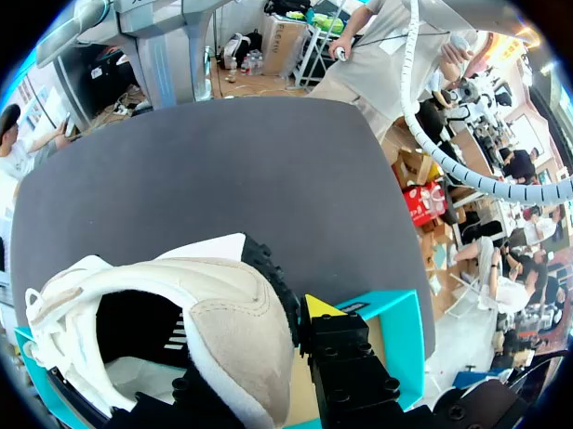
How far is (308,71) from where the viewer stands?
1.643 m

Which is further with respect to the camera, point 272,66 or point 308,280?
point 272,66

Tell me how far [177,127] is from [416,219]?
5.307 ft

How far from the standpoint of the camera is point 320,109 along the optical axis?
60.5cm

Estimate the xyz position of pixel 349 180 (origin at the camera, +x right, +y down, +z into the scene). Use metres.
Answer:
(0.173, -0.095, 0.521)

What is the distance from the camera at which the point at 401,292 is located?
0.315m

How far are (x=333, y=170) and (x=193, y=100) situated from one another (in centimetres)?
82.4

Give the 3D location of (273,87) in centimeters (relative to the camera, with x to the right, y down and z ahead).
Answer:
(-13.8, -130.9, 172.3)

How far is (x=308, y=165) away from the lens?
1.654ft

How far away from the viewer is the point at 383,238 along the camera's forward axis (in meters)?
0.486

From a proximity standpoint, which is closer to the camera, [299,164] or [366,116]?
[299,164]

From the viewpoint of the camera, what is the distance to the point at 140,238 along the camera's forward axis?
13.65 inches

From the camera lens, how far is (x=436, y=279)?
140.6 cm

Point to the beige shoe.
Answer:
(224, 310)

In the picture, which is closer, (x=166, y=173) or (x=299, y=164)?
(x=166, y=173)

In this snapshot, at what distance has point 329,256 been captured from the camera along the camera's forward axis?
432 mm

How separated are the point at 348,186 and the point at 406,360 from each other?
1.569 ft

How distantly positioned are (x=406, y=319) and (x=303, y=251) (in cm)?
27.9
